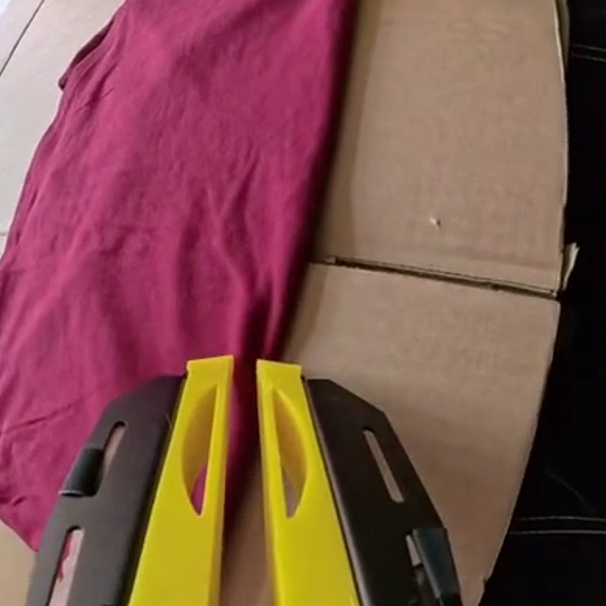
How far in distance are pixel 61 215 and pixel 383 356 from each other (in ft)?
1.205

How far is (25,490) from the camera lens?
327 mm

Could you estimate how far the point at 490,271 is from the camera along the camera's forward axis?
249 mm

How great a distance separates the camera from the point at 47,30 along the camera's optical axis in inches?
28.23

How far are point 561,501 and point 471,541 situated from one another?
3.80 inches

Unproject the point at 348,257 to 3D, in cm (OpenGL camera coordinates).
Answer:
(3.0, 3.0, -28.8)

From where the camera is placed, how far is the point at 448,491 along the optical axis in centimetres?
22.1

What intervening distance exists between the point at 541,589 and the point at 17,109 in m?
0.948

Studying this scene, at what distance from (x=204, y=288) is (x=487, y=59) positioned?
268 millimetres

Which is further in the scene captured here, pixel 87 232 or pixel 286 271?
pixel 87 232

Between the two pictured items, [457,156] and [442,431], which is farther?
[457,156]

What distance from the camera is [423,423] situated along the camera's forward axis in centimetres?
23.8

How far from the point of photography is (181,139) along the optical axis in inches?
14.54

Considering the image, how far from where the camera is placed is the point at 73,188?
0.426 meters

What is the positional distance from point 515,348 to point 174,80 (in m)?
0.378

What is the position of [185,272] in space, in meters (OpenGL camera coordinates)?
(-0.087, 0.024, -0.320)

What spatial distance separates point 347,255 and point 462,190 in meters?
0.085

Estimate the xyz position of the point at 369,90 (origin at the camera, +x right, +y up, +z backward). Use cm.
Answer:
(5.4, 16.1, -31.8)

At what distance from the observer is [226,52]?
14.91 inches

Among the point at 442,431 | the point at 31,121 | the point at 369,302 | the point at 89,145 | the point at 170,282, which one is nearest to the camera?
the point at 442,431

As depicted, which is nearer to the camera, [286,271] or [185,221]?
[286,271]

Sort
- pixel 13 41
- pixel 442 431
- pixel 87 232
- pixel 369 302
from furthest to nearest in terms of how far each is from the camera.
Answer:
pixel 13 41, pixel 87 232, pixel 369 302, pixel 442 431

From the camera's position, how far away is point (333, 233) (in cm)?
29.6
